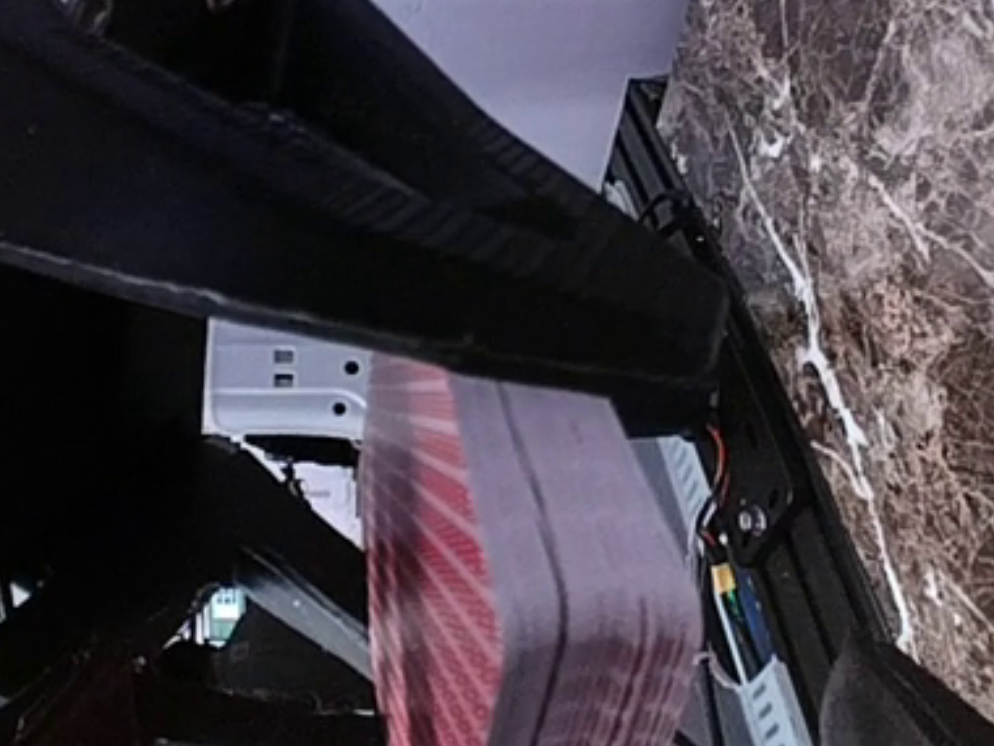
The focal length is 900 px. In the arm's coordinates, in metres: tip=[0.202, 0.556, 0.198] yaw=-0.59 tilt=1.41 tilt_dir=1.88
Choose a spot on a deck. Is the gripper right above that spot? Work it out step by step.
Deck: pixel (521, 639)
Spot straight below the gripper: (483, 702)
Offset right in the picture ≈ 0.050 m
Offset up in the picture ≈ 0.019 m
Picture right, in the arm's axes = (cos(yaw), sin(yaw)) = (cos(-0.59), sin(-0.59)) = (0.831, -0.556)
Picture up, in the arm's axes = (-sin(yaw), cos(yaw)) = (0.556, 0.831)
Move = offset right × picture right + offset up × picture up = 0.050 × (0.831, -0.556) + 0.019 × (0.556, 0.831) = (0.052, -0.012) m
Goal = tip + move = (0.202, 0.556) + (0.052, -0.012) = (0.254, 0.544) m
Distance to move = √(0.052² + (-0.012)²) = 0.053 m
Lined up (within 0.02 m)? 0.053 ≥ 0.02, so no
